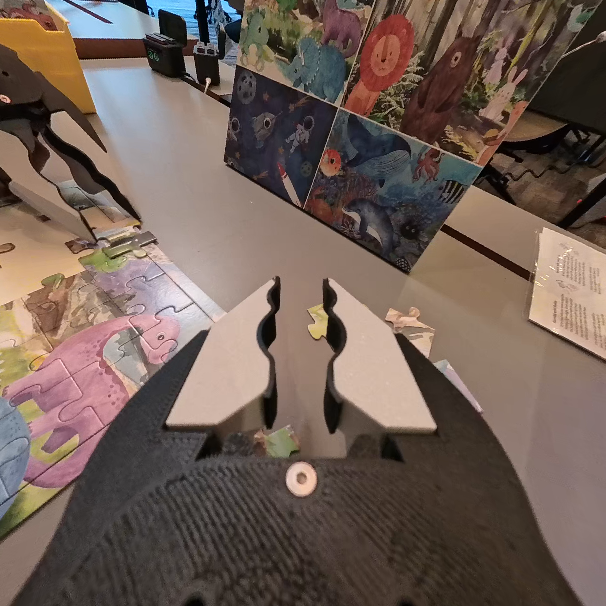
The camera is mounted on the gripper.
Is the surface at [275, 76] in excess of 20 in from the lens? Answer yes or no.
No
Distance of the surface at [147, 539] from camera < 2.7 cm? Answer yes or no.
No
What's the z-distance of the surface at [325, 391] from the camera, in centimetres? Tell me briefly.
From where the picture was taken, the surface at [325, 391] is about 18.9 cm away.
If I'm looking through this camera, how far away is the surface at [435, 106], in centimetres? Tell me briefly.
Looking through the camera, the surface at [435, 106] is about 21.8 cm away.
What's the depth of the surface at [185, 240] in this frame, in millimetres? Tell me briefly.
The distance from the camera to the surface at [185, 240] is 266 mm.
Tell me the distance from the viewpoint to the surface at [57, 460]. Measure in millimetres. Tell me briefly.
The estimated depth of the surface at [57, 460] from the camera is 146 mm.
